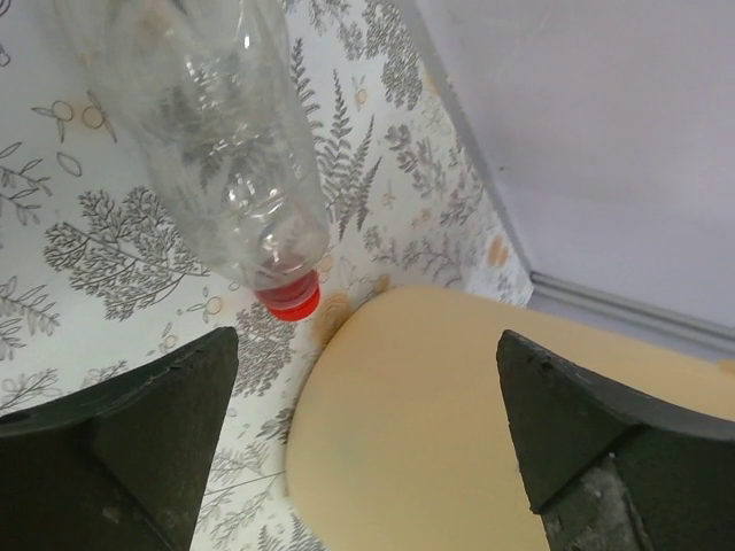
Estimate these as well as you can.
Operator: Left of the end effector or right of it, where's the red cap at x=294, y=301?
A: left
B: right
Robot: A
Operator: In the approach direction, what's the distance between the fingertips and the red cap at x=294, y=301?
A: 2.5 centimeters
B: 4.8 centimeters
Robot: B
